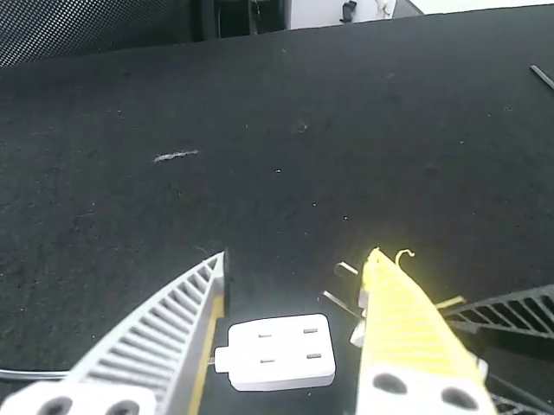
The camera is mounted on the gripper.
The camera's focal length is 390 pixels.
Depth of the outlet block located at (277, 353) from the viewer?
18.4 cm

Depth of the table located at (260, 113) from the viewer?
35.4 cm

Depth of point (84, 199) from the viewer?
28.4 cm

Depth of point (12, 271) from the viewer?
24.3 cm

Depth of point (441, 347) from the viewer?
8.0 cm

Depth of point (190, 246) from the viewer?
25.5 cm

